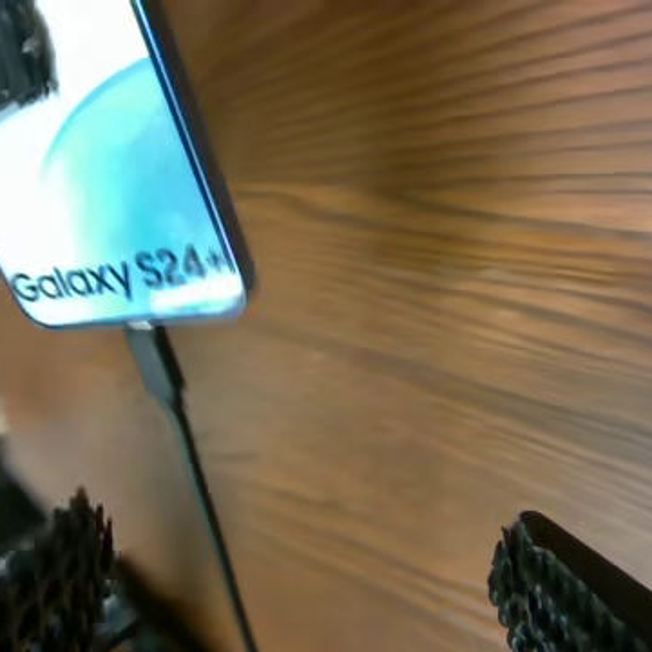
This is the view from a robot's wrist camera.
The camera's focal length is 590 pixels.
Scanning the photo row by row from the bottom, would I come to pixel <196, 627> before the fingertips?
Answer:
yes
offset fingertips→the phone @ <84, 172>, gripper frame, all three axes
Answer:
left by 53 mm / up by 47 mm / forward by 60 mm
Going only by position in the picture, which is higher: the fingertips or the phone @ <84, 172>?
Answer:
the phone @ <84, 172>
